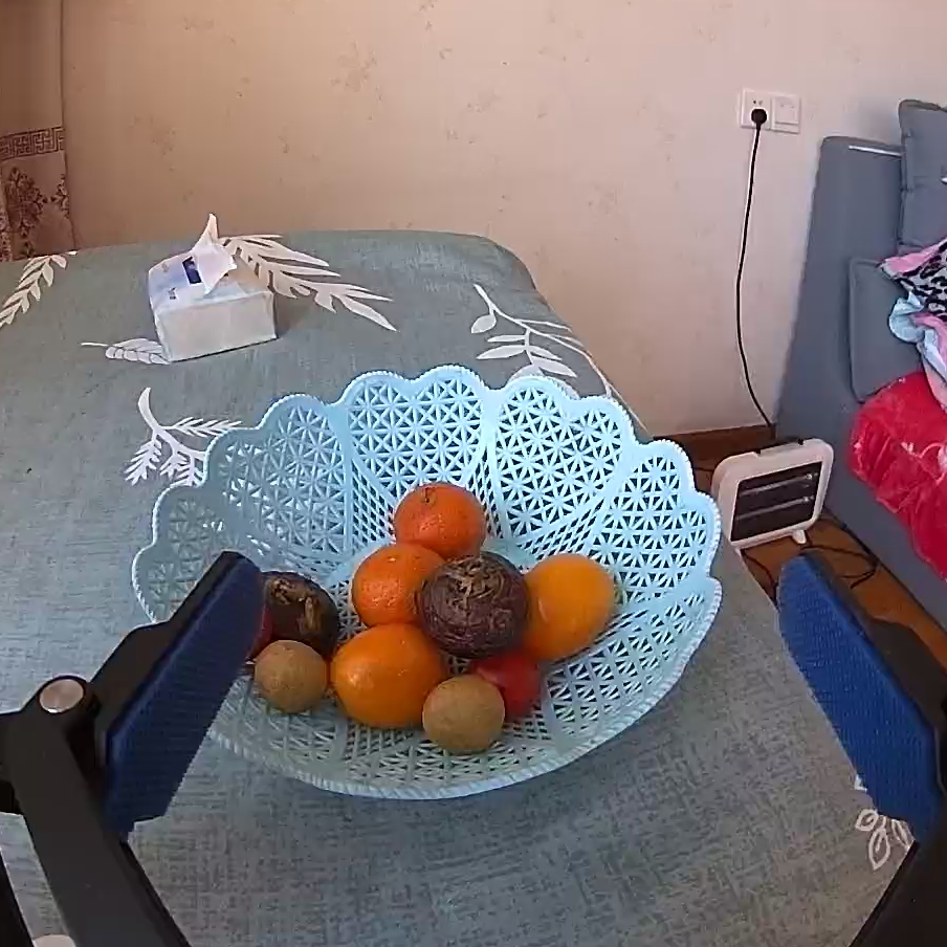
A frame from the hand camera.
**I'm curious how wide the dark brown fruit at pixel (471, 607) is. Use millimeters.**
36 mm

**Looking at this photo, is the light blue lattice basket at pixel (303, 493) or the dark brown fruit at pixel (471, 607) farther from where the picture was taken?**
the light blue lattice basket

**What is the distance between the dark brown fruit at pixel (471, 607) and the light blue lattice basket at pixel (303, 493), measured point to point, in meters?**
0.125 m

